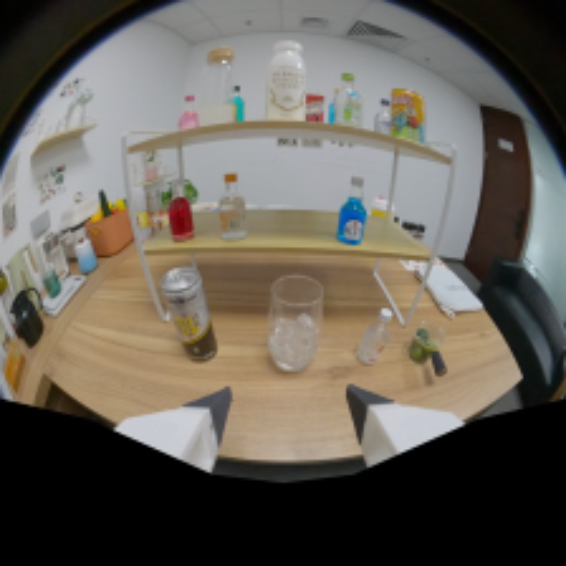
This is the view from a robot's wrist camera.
Query: Find the distance between the spot at (382, 243) and the camera.
[A] 0.572 m
[B] 0.325 m
Result: B
Query: Which one is farther, camera-wise: the spot at (269, 256) or the spot at (445, 236)?
[A] the spot at (269, 256)
[B] the spot at (445, 236)
Result: B
Query: Depth reading at the spot at (349, 342)?
[A] 0.750 m
[B] 0.174 m
[C] 0.362 m
Result: C
